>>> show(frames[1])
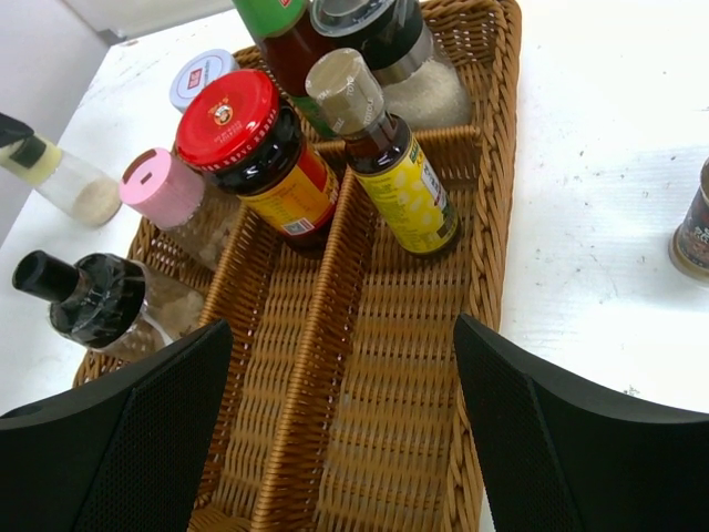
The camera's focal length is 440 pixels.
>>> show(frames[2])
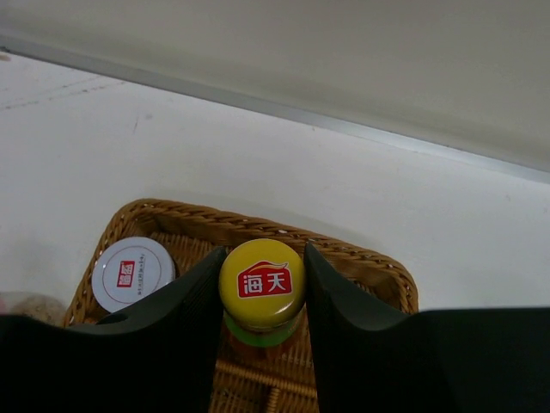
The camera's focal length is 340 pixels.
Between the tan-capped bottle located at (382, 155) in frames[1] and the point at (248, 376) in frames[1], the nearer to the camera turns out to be the tan-capped bottle located at (382, 155) in frames[1].
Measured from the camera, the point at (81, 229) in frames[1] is 52 centimeters away.
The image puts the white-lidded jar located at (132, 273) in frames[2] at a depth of 26 centimeters.
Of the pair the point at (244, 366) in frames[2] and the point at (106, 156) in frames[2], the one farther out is the point at (106, 156) in frames[2].
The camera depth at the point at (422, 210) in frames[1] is 25 centimeters.
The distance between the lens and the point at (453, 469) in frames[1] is 20 centimeters.
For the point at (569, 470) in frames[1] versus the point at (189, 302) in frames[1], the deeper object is the point at (189, 302) in frames[1].
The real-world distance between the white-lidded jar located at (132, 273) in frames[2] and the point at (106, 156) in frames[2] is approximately 22 centimeters.
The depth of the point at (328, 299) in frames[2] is 9 centimeters.
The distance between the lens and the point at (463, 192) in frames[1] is 32 centimeters.
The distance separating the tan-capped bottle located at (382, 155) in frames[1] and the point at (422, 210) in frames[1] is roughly 5 centimeters.
